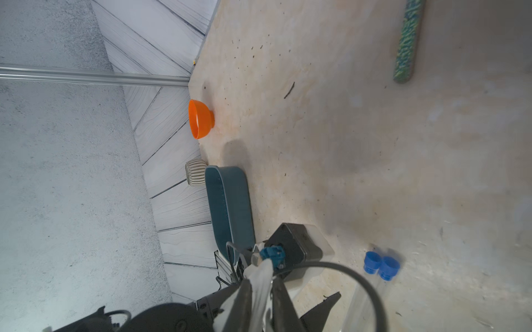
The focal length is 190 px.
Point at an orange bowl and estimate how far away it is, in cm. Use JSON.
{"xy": [200, 114], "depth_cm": 52.8}
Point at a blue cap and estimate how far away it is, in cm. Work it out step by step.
Pixel: (372, 261)
Edges: (369, 273), (375, 252)
Apparent size = √((375 − 369)² + (273 − 252)²) = 22 px
Actual size ≈ 2.4 cm
Depth = focal length × actual size / apparent size = 190 × 2.4 / 22 = 20.7 cm
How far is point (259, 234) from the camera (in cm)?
45.1
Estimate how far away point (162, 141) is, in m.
0.714
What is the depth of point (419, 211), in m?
0.170
